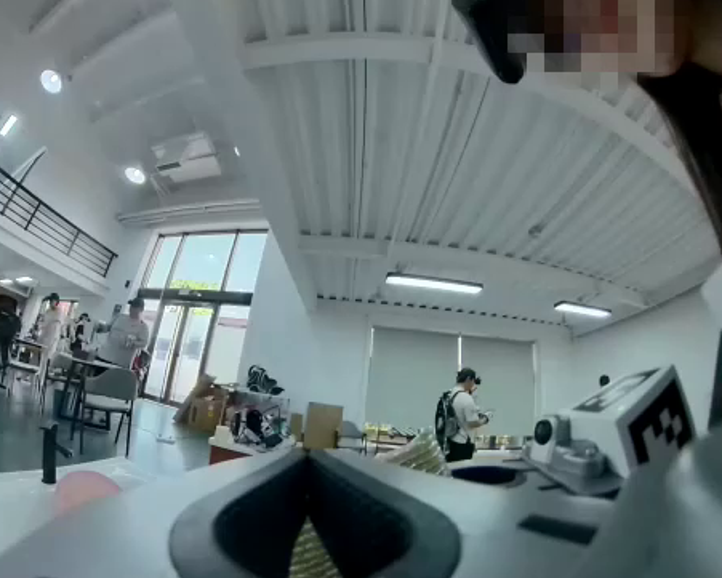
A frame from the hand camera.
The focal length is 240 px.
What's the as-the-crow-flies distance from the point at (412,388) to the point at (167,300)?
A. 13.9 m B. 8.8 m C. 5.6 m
C
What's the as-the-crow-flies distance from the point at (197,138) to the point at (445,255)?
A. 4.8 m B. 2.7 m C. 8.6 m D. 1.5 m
A
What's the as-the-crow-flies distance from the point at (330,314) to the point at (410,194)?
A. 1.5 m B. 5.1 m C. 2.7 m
C
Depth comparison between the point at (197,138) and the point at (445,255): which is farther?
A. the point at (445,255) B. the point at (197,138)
B
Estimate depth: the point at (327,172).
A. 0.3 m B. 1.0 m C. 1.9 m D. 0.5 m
C
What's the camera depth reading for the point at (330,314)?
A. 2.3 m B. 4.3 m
B
